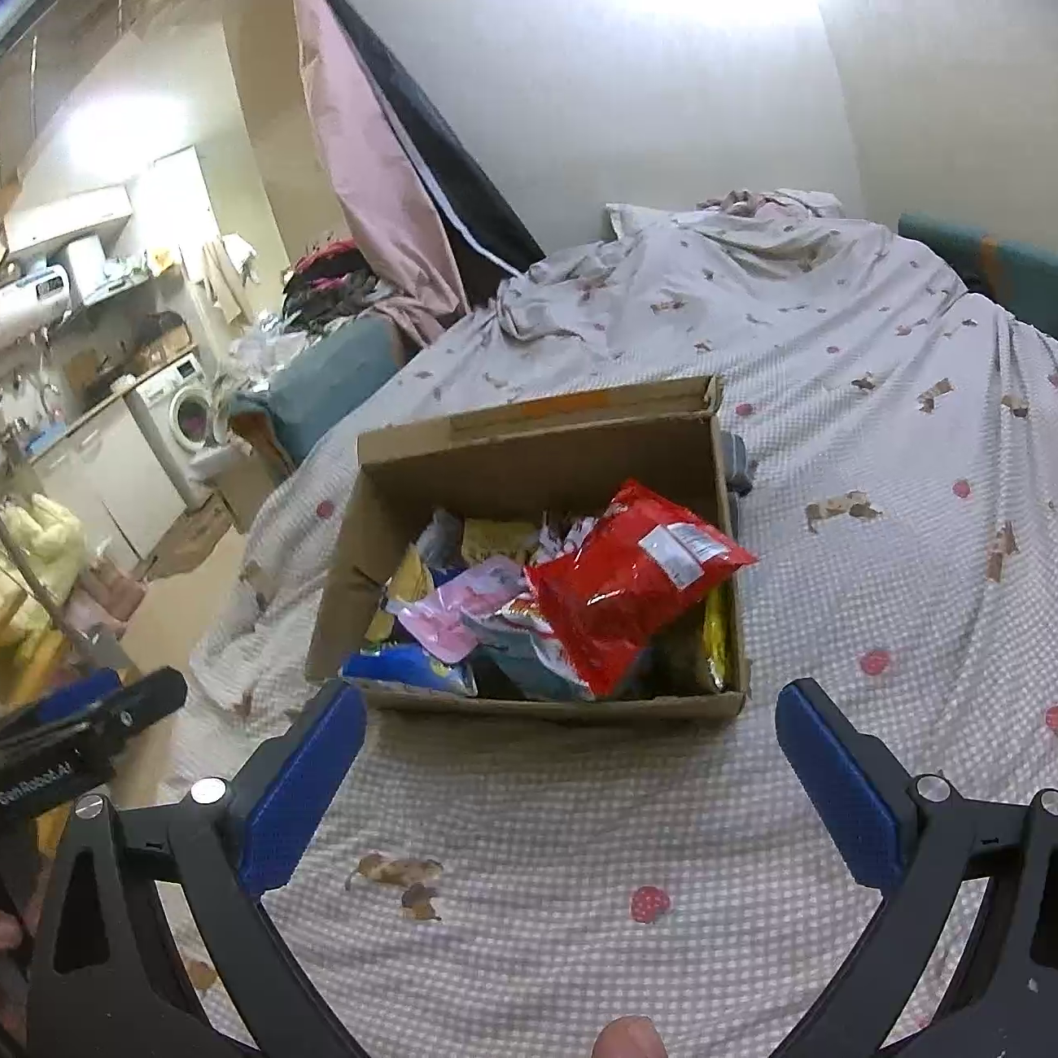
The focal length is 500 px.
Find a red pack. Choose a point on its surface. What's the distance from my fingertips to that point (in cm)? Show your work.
Where the fingertips would meet: at (575, 679), depth ≈ 12.9 cm
Red pack: at (651, 560), depth ≈ 25.1 cm
Ahead = object depth - fingertip depth = 25.1 - 12.9 = 12.2 cm
Right of the fingertips ≈ 3.9 cm
Down from the fingertips ≈ -2.7 cm
Total distance = √(ahead² + right² + down²) = √(12.2² + 3.9² + (-2.7)²) = 13.1 cm
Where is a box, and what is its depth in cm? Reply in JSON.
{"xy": [556, 453], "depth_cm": 35.8}
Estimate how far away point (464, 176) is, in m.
1.112
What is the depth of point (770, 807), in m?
0.240
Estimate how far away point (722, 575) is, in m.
0.241
